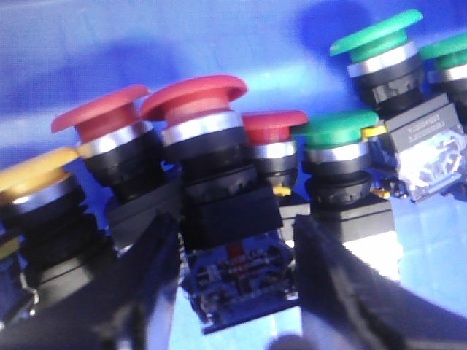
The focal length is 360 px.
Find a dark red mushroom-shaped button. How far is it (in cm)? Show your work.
Position in the image: (112, 112)
Edge pixels: (96, 99), (109, 132)
Apparent size = sqrt((109 - 96)^2 + (132 - 99)^2) = 35 px
Physical size: about 1.2 cm
Distance = focal length * physical size / apparent size = 360 * 1.2 / 35 = 12.3 cm
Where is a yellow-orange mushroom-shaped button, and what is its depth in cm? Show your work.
Position in the image: (33, 175)
Edge pixels: (30, 158), (42, 188)
Apparent size = sqrt((42 - 30)^2 + (188 - 158)^2) = 32 px
Physical size: about 1.1 cm
Distance = focal length * physical size / apparent size = 360 * 1.1 / 32 = 12.4 cm
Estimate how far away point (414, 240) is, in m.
0.19
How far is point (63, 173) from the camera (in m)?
0.13
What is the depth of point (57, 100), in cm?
15.4
